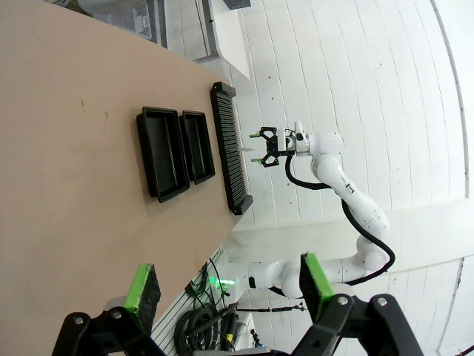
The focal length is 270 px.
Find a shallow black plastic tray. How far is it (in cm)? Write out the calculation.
Location: (158, 124)
Edges: (155, 108), (170, 198)
Size in the image = sqrt((170 - 155)**2 + (198 - 108)**2) = 91 px
Actual size ~ 19.1 cm
Depth = focal length * actual size / size in the image = 270 * 19.1 / 91 = 56.7 cm
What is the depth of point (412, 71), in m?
1.692
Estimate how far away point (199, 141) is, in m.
0.760
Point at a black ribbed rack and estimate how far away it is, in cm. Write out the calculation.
Location: (239, 200)
Edges: (221, 82), (241, 214)
Size in the image = sqrt((241 - 221)**2 + (214 - 82)**2) = 134 px
Actual size ~ 47.6 cm
Depth = focal length * actual size / size in the image = 270 * 47.6 / 134 = 95.9 cm
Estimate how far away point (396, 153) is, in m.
1.846
